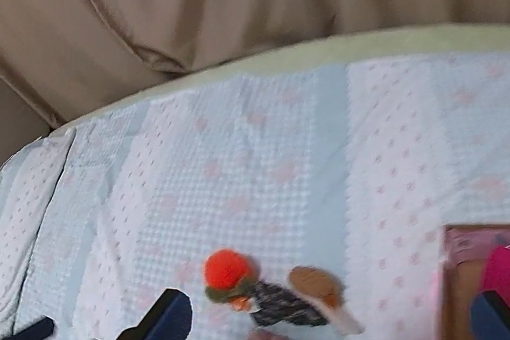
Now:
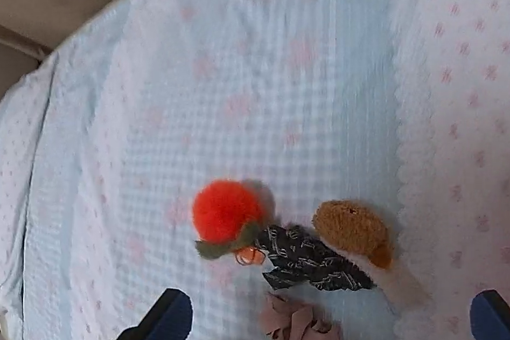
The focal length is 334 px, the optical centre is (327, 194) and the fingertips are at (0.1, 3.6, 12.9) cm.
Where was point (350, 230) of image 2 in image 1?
[311, 281]
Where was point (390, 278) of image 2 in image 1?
[337, 316]
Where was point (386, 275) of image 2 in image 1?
[334, 314]
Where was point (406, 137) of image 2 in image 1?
[352, 229]
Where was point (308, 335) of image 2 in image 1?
out of view
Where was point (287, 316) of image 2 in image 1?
[267, 339]
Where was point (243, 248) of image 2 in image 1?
[237, 297]
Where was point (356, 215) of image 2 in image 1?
[316, 273]
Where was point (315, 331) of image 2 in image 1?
out of view
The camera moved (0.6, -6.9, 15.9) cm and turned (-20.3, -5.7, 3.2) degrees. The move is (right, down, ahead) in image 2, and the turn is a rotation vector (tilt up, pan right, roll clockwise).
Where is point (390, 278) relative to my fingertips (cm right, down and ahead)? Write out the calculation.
In image 1: (337, 316)
Lens distortion: small
Without the rotation = (337, 316) rotated by (20.3, 5.7, -3.2) degrees = (372, 191)
Shift in y = 191 - 278 = -87 px
Pixels from centre = 191 - 194 = -3 px
Depth = (focal length · move down - pixels from centre · move ahead) / shift = (334 · (-6.9) - (-3) · 15.9) / (-87) = (-2304.6 - (-47.7)) / (-87) = -2256.9 / (-87) = 25.9 cm
Right of the camera ≈ 5.0 cm
Down from the camera ≈ 6.7 cm
Offset = (right, down, depth) - fingertips = (5.0, 6.7, 25.9) - (0.1, 3.6, 12.9) = (4.9, 3.1, 13.0) cm
Between the fingers? no
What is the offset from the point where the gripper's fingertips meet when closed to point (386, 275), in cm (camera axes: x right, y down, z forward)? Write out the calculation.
In image 1: (334, 314)
Lens distortion: small
Without the rotation = (334, 314) rotated by (20.3, 5.7, -3.2) degrees = (369, 190)
Shift in y = 190 - 275 = -85 px
Pixels from centre = 190 - 194 = -4 px
Depth = (focal length · move down - pixels from centre · move ahead) / shift = (334 · (-6.9) - (-4) · 15.9) / (-85) = (-2304.6 - (-63.6)) / (-85) = -2241 / (-85) = 26.4 cm
Right of the camera ≈ 4.8 cm
Down from the camera ≈ 6.6 cm
Offset = (right, down, depth) - fingertips = (4.8, 6.6, 26.4) - (0.1, 3.6, 12.9) = (4.7, 3.0, 13.5) cm
Between the fingers? no
